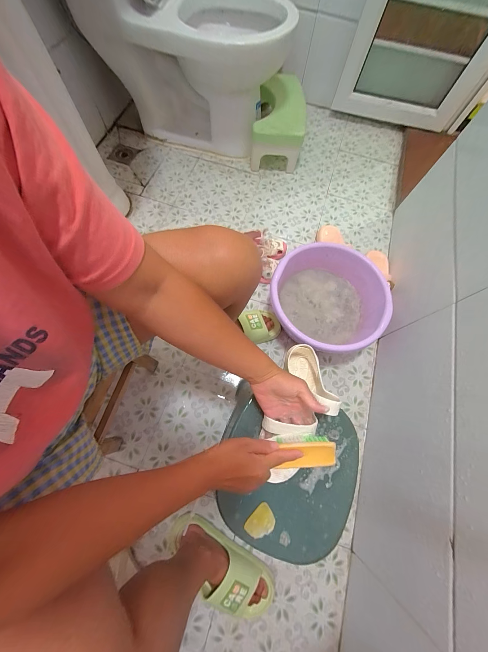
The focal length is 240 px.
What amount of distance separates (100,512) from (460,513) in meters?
0.54

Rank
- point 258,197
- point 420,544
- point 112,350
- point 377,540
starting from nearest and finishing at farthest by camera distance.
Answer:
point 112,350
point 420,544
point 377,540
point 258,197

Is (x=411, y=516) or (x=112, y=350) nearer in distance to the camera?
(x=112, y=350)

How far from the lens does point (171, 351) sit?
77.5 cm

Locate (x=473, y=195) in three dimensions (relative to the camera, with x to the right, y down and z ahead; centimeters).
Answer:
(120.3, -68.3, 123.8)

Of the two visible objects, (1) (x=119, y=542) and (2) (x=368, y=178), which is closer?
(1) (x=119, y=542)

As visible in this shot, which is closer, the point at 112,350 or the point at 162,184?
the point at 112,350

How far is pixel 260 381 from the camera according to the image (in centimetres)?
38.0

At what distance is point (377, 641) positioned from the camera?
0.47 m

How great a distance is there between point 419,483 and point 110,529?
22.18 inches

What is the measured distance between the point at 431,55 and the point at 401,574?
1671 millimetres

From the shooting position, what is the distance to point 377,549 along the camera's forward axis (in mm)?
545

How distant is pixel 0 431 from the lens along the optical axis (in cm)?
20.8

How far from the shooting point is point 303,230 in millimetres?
980

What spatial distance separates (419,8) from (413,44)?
0.09 metres

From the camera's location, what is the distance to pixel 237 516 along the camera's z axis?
396 mm

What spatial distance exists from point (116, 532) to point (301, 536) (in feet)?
1.02

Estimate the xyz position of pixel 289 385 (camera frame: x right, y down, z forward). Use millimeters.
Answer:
(72, 93, 373)

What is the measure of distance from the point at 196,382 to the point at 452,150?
114.7 centimetres

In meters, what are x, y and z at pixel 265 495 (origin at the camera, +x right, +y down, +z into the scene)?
(0.038, 0.298, 0.416)

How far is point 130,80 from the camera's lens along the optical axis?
100.3 centimetres

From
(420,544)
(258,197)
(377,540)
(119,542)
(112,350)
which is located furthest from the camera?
(258,197)

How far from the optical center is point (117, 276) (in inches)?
9.19
